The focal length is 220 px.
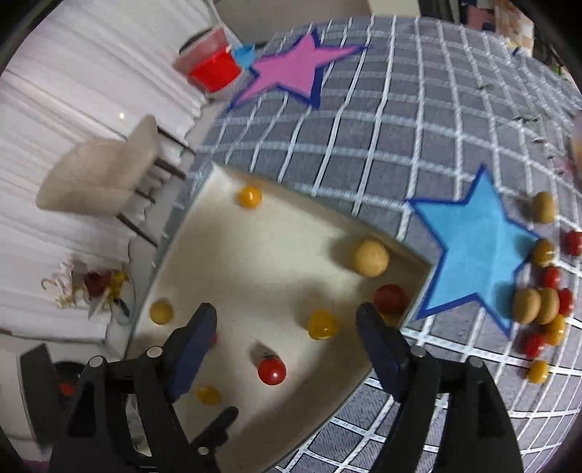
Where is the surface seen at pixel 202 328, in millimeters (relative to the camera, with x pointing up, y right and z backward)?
(-36, -37, -91)

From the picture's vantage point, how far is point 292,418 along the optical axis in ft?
0.47

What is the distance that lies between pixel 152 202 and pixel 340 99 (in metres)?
1.50

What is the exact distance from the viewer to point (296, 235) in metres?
0.18

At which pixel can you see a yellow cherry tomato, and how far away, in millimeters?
(321, 325), 140 millimeters

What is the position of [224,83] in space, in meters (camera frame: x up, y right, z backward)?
(1.069, -0.395, -1.119)

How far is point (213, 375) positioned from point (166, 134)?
126.9cm

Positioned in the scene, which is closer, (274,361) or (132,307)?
(274,361)

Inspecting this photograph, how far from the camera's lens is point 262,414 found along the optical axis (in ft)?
0.51

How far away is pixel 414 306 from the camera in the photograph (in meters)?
0.10

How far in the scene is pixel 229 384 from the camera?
17.3 centimetres

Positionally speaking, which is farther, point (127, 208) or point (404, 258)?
point (127, 208)

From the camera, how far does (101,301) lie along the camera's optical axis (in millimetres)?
1078

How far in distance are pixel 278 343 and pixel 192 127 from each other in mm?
1646

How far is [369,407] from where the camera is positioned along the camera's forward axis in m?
0.12

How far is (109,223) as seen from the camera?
114.1 centimetres

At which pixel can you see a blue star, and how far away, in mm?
(473,244), 120 mm

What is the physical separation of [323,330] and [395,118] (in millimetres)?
194

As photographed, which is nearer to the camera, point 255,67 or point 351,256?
point 351,256

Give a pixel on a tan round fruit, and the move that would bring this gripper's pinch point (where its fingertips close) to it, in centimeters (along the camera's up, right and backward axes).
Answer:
(371, 257), offset (3.1, 5.2, -0.2)
